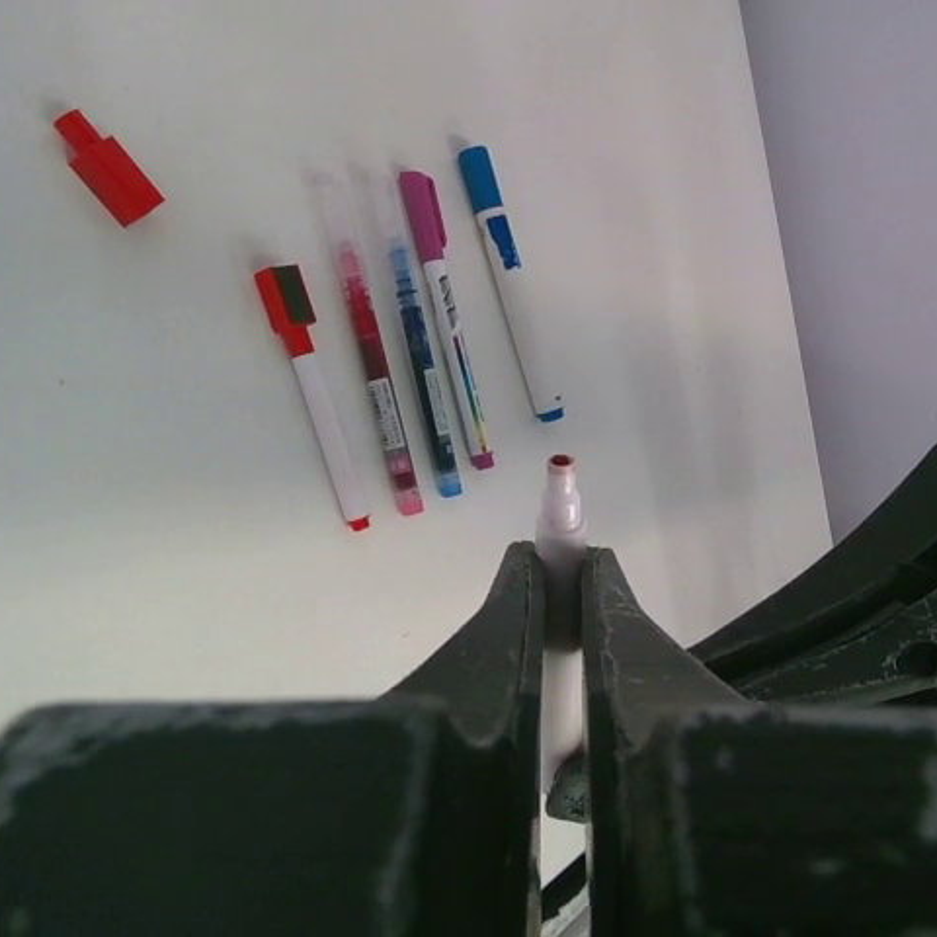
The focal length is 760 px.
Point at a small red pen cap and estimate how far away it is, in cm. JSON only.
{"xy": [100, 161], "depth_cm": 23.4}
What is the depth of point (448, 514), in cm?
34.5
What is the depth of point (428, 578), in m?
0.331
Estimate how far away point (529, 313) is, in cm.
40.6
